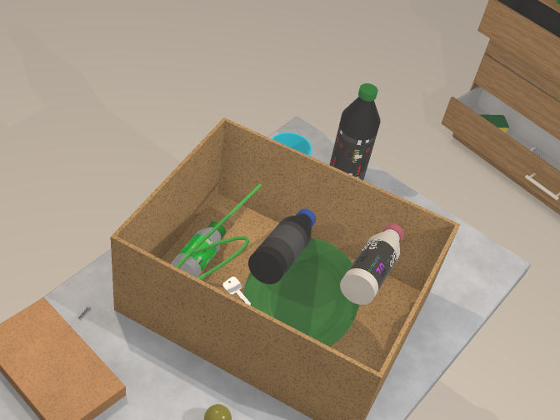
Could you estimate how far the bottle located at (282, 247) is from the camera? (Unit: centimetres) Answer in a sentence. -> That's 106 centimeters.
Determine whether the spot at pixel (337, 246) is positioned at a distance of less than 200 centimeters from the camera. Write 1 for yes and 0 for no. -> 1
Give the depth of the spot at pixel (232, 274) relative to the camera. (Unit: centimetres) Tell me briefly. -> Maybe 124 centimeters.
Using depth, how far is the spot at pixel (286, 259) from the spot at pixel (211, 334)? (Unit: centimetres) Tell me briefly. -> Just about 15 centimeters.
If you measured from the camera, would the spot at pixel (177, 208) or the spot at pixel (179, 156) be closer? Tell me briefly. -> Going with the spot at pixel (177, 208).
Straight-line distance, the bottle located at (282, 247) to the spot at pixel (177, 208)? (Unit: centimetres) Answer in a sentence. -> I get 22 centimeters.
